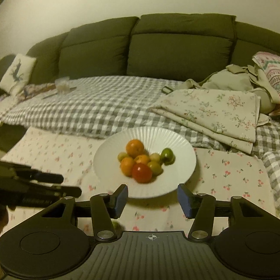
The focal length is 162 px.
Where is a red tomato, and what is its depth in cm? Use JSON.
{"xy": [141, 172], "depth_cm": 29.3}
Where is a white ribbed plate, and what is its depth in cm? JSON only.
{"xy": [174, 148], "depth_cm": 36.3}
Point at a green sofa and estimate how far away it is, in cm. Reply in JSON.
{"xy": [174, 47], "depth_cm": 71.3}
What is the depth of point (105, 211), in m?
0.076
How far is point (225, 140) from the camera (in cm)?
36.3
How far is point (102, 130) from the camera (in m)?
0.435
